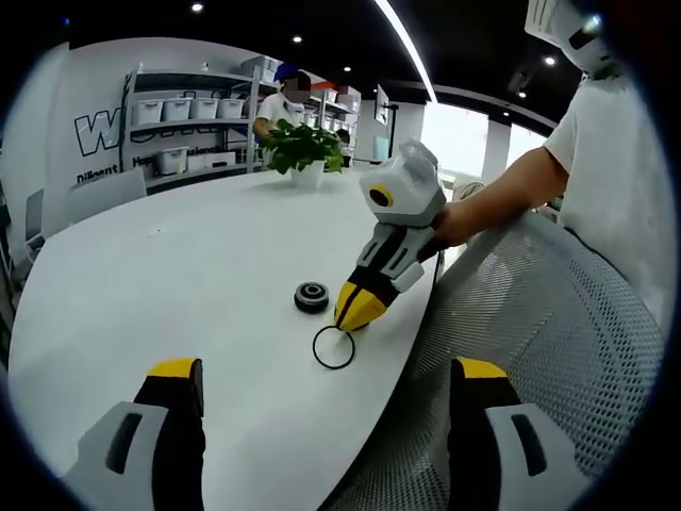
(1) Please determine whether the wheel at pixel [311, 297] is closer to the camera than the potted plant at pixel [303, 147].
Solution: Yep
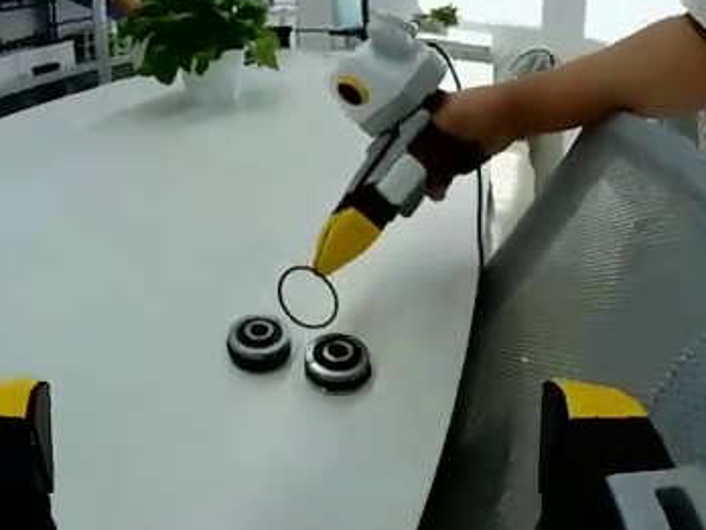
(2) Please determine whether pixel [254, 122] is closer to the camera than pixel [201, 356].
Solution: Nope
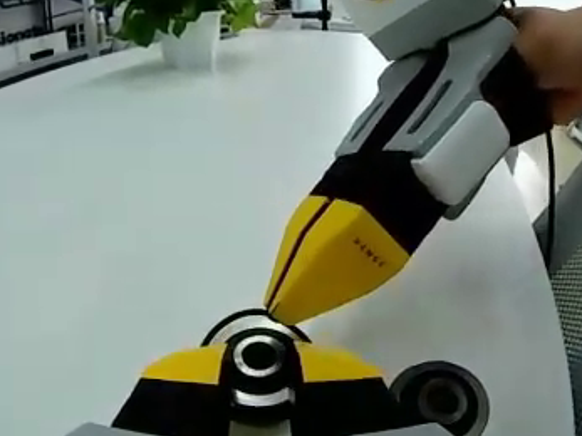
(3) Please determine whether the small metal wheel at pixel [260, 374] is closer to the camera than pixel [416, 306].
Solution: Yep
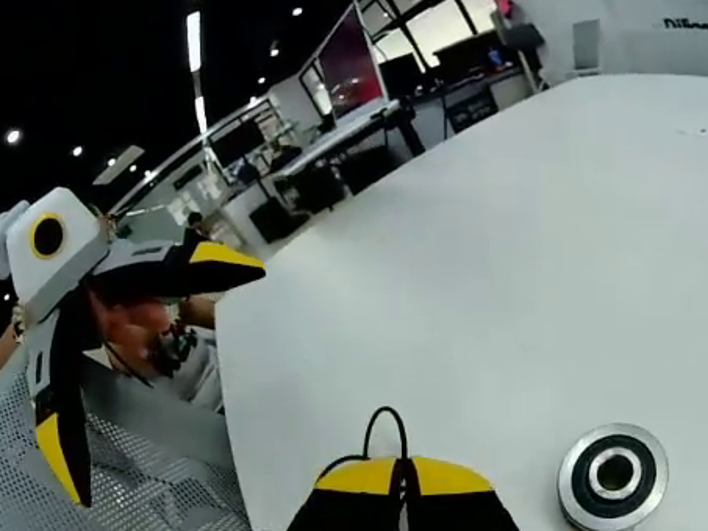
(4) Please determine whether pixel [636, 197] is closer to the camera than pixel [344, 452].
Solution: Nope
